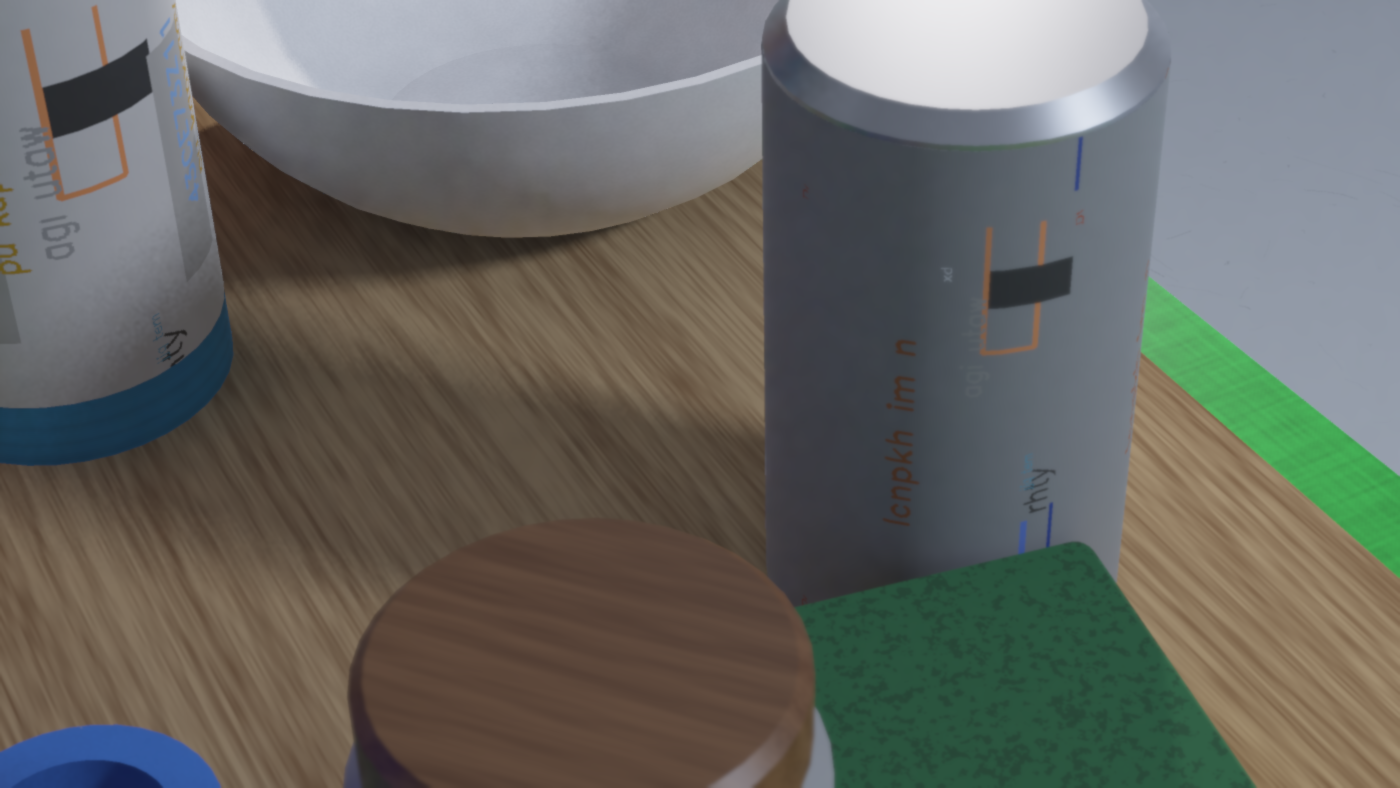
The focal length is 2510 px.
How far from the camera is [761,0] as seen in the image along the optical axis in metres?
0.625

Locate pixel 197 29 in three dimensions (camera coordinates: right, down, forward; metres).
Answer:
(-0.118, -0.085, 0.587)

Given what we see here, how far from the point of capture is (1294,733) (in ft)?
1.458

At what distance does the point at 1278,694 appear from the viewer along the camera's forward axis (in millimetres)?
452

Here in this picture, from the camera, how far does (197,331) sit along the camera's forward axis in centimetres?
51.8

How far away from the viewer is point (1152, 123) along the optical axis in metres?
0.397

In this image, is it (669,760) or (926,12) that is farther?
(926,12)

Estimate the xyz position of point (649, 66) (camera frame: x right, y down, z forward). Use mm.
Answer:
(-13, -82, 628)

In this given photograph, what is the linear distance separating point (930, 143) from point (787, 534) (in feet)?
0.316

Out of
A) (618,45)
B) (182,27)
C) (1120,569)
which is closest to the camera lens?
(1120,569)

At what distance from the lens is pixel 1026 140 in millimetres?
381

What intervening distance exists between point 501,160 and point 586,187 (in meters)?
0.021

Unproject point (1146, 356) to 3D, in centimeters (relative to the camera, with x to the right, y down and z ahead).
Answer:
(9.5, -0.8, 53.6)

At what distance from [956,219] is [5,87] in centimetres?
18.4

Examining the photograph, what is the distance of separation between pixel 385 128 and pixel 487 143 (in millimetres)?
21

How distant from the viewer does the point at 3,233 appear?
47.8cm

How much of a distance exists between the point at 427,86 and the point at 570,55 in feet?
0.124

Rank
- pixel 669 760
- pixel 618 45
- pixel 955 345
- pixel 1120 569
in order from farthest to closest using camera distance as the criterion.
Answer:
pixel 618 45
pixel 1120 569
pixel 955 345
pixel 669 760

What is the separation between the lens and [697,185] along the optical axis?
1.781 ft

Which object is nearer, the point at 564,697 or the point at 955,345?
the point at 564,697

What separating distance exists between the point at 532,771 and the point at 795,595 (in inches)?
6.32

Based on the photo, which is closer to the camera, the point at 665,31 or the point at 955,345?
the point at 955,345

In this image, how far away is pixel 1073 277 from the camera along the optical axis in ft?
1.313
